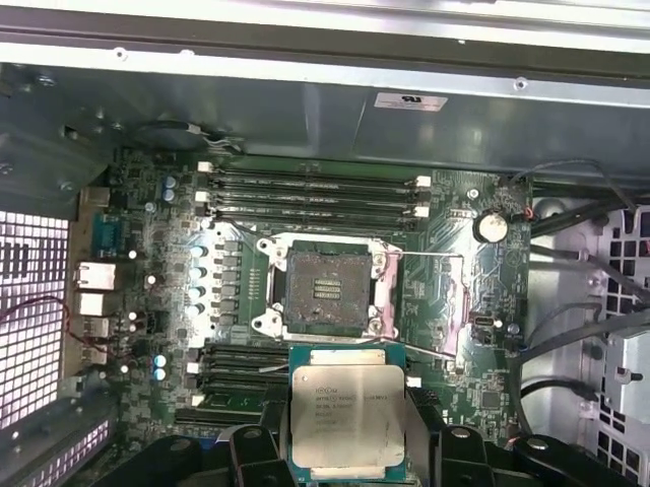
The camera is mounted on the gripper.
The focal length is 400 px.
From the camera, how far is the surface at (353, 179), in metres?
0.285 metres

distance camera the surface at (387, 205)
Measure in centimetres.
28.4 centimetres

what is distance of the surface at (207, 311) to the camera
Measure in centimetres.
28.6 centimetres

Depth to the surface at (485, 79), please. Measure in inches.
5.4 inches

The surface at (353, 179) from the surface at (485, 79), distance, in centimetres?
15.1 centimetres

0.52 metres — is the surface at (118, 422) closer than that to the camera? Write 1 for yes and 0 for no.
1

